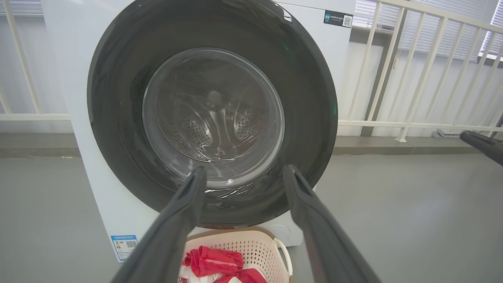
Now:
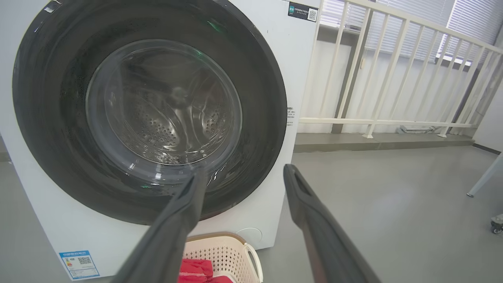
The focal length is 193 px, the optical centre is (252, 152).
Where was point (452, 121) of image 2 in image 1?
[497, 125]
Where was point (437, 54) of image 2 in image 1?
[480, 53]
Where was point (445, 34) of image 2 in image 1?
[488, 31]
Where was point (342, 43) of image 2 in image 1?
[373, 44]
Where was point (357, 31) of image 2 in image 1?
[390, 31]
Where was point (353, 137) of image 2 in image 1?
[384, 141]
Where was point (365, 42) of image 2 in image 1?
[398, 42]
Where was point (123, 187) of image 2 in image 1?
[170, 179]
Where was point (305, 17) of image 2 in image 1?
[340, 23]
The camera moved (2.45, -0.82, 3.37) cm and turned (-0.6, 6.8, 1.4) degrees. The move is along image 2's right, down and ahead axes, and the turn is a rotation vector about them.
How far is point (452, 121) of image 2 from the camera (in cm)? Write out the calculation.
In image 1: (497, 125)
Lens distortion: too large to triangulate
Depth ~ 224.1 cm
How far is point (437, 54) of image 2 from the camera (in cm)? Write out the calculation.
In image 1: (480, 53)
Lens distortion: too large to triangulate
Depth ~ 176.2 cm
